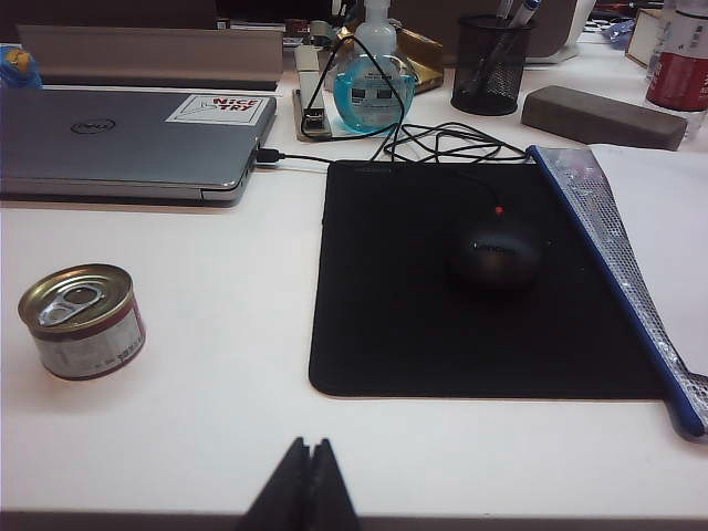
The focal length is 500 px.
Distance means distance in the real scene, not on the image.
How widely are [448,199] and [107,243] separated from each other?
0.27 m

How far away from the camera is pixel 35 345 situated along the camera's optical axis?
0.28m

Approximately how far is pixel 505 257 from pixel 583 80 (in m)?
0.58

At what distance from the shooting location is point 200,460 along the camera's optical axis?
231 mm

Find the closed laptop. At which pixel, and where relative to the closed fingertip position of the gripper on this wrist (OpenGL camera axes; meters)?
[133,141], offset (-0.202, 0.151, -0.374)

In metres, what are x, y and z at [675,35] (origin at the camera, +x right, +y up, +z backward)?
(0.332, 0.240, -0.529)

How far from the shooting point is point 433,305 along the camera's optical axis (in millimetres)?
319

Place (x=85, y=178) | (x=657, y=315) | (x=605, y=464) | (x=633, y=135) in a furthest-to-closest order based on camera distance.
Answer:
(x=633, y=135) > (x=85, y=178) > (x=657, y=315) > (x=605, y=464)

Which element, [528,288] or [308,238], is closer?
[528,288]

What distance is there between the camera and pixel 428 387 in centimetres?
26.6

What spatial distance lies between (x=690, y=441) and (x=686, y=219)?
0.692ft

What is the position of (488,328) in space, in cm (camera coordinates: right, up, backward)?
(7.7, -3.9, -30.4)

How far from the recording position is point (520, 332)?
0.30 metres

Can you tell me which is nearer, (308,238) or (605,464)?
(605,464)

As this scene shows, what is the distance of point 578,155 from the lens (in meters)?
0.48

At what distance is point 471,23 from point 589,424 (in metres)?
0.50

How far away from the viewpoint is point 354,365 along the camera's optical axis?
0.28 meters

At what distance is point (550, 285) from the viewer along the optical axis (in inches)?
13.36
